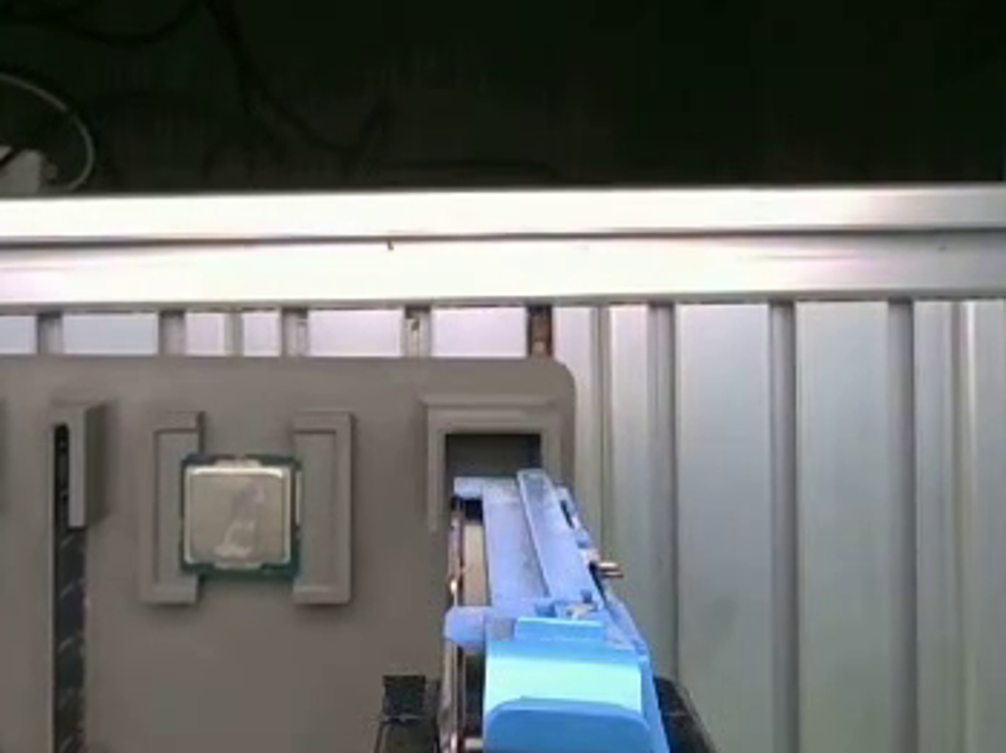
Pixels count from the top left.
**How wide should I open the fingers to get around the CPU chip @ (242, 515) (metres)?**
0.035 metres or so.

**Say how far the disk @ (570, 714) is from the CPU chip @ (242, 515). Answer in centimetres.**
Straight line: 24.3 centimetres.

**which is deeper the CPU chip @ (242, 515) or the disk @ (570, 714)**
It would be the CPU chip.

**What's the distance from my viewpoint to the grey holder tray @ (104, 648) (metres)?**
Roughly 0.357 metres from the viewpoint.

